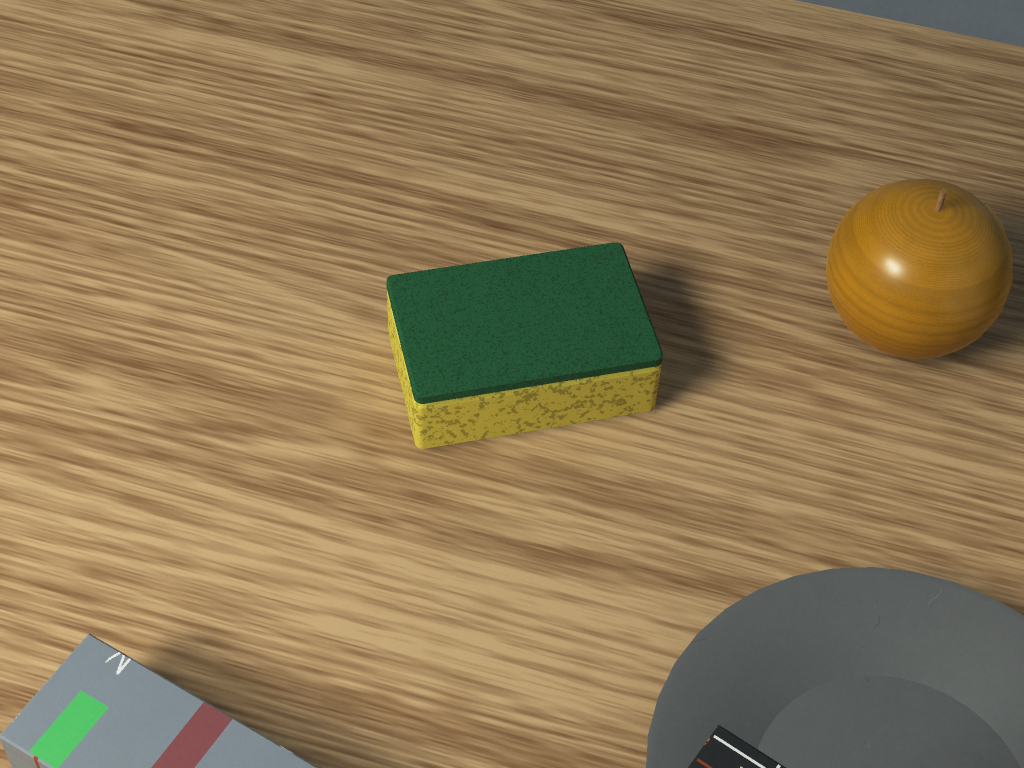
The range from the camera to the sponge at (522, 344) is 65.4 centimeters.
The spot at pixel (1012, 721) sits 59.0 centimeters from the camera.
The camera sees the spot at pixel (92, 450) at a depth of 65.9 centimeters.
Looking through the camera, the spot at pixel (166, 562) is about 62.8 centimeters away.
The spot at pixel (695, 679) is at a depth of 58.6 centimeters.
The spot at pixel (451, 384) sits 64.0 centimeters from the camera.
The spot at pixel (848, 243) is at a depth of 67.2 centimeters.
